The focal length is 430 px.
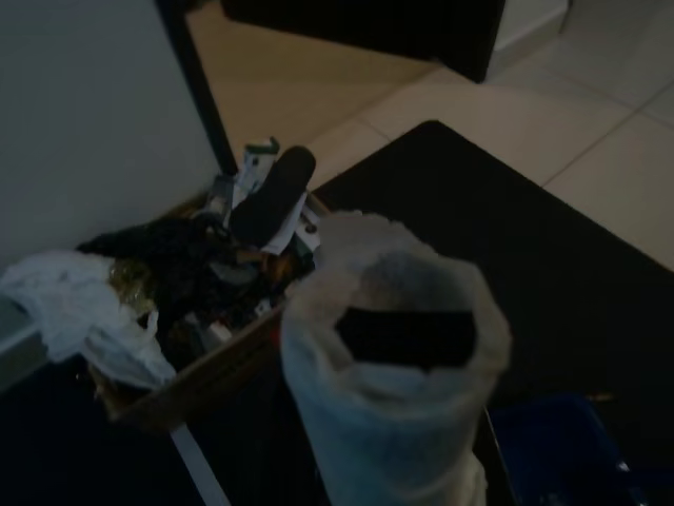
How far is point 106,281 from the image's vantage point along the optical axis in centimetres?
60.3

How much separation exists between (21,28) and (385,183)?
2.356 feet

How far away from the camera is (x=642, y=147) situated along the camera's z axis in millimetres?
1076

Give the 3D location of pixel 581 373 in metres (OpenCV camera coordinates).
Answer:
(0.417, 0.214, 0.723)

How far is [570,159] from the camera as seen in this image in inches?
41.84

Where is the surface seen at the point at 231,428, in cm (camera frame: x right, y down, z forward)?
(-17.3, 29.5, 70.1)

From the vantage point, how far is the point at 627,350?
74.1 cm

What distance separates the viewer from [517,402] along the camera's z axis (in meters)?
0.703

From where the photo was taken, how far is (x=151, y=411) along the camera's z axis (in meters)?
0.594

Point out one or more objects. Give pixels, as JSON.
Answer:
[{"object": "white tube", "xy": [390, 369]}]

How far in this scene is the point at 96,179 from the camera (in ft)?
2.066

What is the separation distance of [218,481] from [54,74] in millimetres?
601

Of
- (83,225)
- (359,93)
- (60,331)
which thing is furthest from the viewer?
(359,93)

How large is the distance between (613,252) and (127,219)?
923 millimetres

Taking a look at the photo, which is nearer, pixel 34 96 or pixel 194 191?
pixel 34 96

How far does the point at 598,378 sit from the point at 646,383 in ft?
0.245

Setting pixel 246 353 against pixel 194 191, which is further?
pixel 194 191

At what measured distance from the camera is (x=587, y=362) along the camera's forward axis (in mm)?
733
